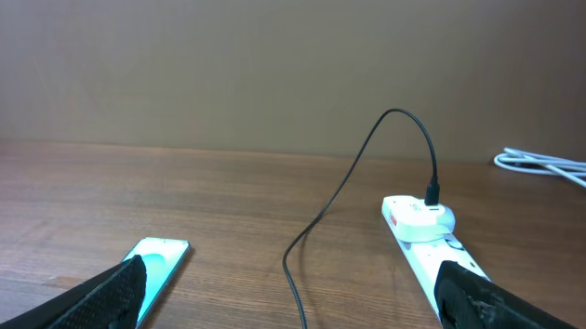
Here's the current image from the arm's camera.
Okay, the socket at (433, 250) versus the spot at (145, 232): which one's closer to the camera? the socket at (433, 250)
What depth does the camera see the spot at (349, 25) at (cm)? 52.7cm
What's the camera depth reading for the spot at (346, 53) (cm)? 54.9cm
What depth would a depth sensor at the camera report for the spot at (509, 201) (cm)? 47.8cm
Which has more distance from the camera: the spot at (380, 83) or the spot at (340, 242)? the spot at (380, 83)
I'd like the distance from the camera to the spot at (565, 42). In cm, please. 49.7cm
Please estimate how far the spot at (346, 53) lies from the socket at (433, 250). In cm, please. 37.1cm
